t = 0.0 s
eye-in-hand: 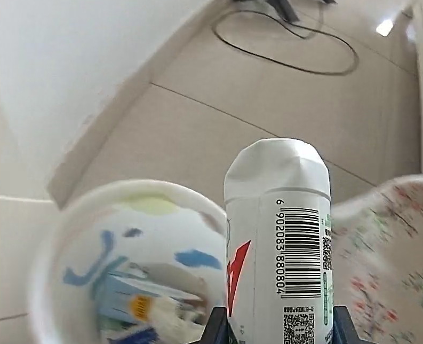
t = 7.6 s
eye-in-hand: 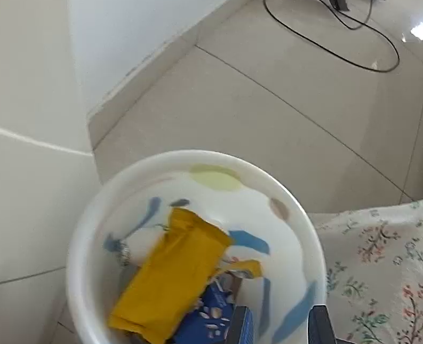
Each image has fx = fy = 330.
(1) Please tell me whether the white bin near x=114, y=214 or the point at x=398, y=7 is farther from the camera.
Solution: point at x=398, y=7
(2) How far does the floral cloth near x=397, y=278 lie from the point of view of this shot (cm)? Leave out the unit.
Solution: 23.6
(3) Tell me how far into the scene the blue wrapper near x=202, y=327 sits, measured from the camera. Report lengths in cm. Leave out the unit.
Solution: 26.7
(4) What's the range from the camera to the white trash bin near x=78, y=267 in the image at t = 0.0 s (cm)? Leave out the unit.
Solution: 29.8
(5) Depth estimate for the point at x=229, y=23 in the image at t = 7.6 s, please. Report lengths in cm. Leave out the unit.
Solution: 76.6
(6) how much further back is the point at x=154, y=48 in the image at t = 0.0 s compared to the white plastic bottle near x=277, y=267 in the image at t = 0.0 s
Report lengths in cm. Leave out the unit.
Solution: 60.0
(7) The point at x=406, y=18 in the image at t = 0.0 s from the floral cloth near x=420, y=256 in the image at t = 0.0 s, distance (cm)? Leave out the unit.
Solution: 151.2
